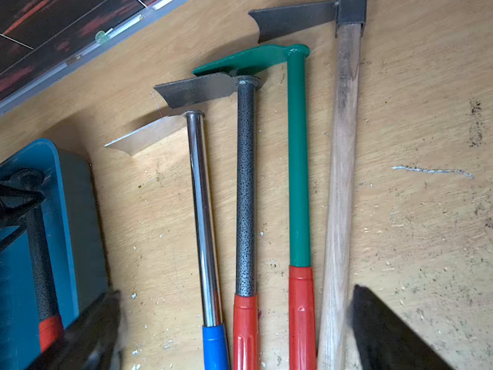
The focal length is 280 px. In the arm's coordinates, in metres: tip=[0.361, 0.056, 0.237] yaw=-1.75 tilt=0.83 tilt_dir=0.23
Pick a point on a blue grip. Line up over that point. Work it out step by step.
Blue grip: at (215, 348)
Where the gripper would land: (315, 256)
Gap right in the picture ≈ -0.108 m
Gap up in the picture ≈ -0.089 m
Picture right, in the arm's axes = (cos(yaw), sin(yaw)) = (cos(-1.75), sin(-1.75)) = (-0.178, -0.984)
Picture up, in the arm's axes = (-sin(yaw), cos(yaw)) = (0.984, -0.178)
Move = gap right · picture right + gap up · picture up = -0.108 · (-0.178, -0.984) + (-0.089) · (0.984, -0.178) = (-0.068, 0.122) m
Goal = tip + move = (0.361, 0.056) + (-0.068, 0.122) = (0.293, 0.178) m
Distance to move = √((-0.068)² + 0.122²) = 0.140 m
Lined up before the move (within 0.02 m)? 0.140 ≥ 0.02, so no
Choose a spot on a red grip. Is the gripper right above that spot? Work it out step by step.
Red grip: at (301, 280)
Where the gripper would land: (315, 256)
Gap right in the picture ≈ -0.012 m
Gap up in the picture ≈ -0.020 m
Picture right, in the arm's axes = (cos(yaw), sin(yaw)) = (cos(-1.75), sin(-1.75)) = (-0.178, -0.984)
Picture up, in the arm's axes = (-sin(yaw), cos(yaw)) = (0.984, -0.178)
Move = gap right · picture right + gap up · picture up = -0.012 · (-0.178, -0.984) + (-0.020) · (0.984, -0.178) = (-0.018, 0.015) m
Goal = tip + move = (0.361, 0.056) + (-0.018, 0.015) = (0.343, 0.071) m
Distance to move = √((-0.018)² + 0.015²) = 0.023 m
Lined up (within 0.02 m)? 0.023 ≥ 0.02, so no
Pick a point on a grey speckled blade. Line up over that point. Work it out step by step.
Grey speckled blade: at (188, 91)
Where the gripper would land: (315, 256)
Gap right in the picture ≈ -0.135 m
Gap up in the picture ≈ 0.182 m
Picture right, in the arm's axes = (cos(yaw), sin(yaw)) = (cos(-1.75), sin(-1.75)) = (-0.178, -0.984)
Picture up, in the arm's axes = (-sin(yaw), cos(yaw)) = (0.984, -0.178)
Move = gap right · picture right + gap up · picture up = -0.135 · (-0.178, -0.984) + 0.182 · (0.984, -0.178) = (0.203, 0.100) m
Goal = tip + move = (0.361, 0.056) + (0.203, 0.100) = (0.564, 0.156) m
Distance to move = √(0.203² + 0.100²) = 0.226 m
Lined up before the move (within 0.02 m)? 0.226 ≥ 0.02, so no
